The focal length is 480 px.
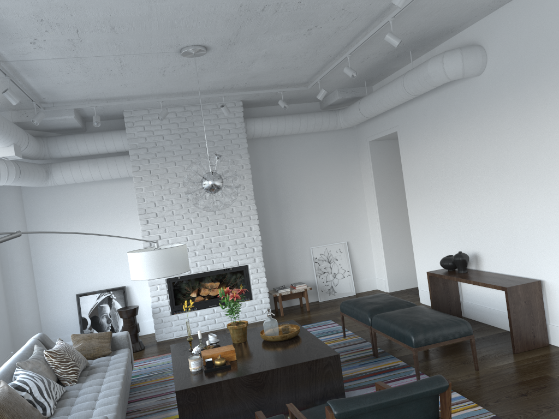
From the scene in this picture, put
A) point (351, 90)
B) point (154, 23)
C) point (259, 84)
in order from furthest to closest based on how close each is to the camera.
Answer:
point (351, 90), point (259, 84), point (154, 23)

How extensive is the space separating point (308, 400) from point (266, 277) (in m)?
3.91

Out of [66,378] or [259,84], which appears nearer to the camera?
[66,378]

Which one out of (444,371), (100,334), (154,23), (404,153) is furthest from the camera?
(404,153)

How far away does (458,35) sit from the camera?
525 cm

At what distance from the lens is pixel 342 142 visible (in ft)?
26.4

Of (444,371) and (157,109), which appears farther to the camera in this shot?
(157,109)

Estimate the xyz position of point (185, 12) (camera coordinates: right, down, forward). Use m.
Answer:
(-0.72, -1.52, 3.73)

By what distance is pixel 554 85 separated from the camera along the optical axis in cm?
413

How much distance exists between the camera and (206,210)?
4554 mm

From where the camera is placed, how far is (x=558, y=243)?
14.2 feet

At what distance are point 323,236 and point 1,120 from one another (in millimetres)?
4865

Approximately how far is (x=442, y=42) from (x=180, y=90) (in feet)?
10.3

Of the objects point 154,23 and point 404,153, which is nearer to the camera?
point 154,23

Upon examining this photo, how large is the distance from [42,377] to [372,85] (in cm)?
574

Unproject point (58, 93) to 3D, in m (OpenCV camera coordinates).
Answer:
(-2.46, -1.30, 5.39)

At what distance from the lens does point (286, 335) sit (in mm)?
4425

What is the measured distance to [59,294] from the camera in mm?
6927

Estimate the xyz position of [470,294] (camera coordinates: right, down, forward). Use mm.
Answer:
(2240, 997, 5685)

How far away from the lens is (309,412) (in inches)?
123

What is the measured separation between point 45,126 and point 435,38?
4.95 m

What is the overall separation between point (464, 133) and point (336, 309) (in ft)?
10.3

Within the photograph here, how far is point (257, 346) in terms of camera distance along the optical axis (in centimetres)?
440
